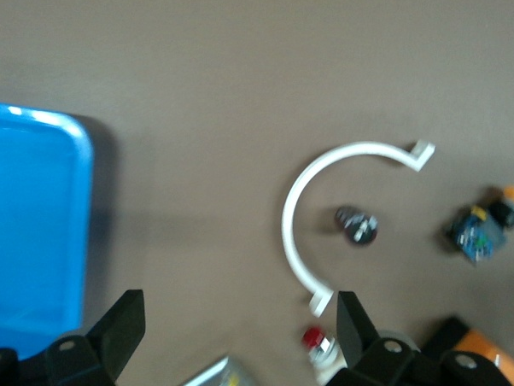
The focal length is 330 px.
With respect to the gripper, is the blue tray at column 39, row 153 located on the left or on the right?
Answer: My answer: left.
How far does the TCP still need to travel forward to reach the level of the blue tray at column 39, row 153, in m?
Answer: Roughly 0.174 m ahead of the tips.
